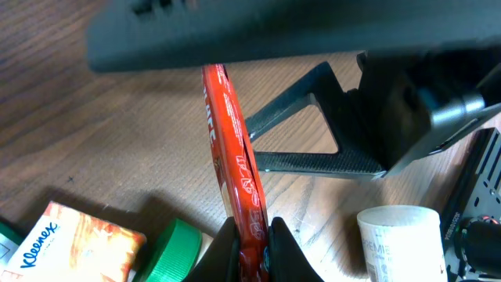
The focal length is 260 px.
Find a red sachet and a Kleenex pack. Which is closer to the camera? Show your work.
Red sachet: pixel (233, 157), depth ≈ 8.8 cm
Kleenex pack: pixel (70, 243), depth ≈ 17.4 cm
Depths: 8.8 < 17.4
Closer: red sachet
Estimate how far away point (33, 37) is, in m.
0.211
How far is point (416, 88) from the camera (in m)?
0.077
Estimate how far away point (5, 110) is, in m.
0.197
